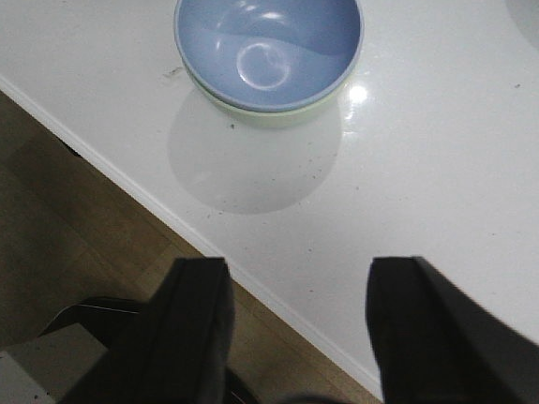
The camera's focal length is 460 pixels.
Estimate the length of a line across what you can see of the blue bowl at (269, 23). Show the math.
Actual size ~ 13.3 cm
Opposite edges: (175, 33), (361, 33)
Apparent size = 361 - 175 = 186 px
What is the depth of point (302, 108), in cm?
32.2
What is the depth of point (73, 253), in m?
1.143
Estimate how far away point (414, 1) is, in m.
0.436
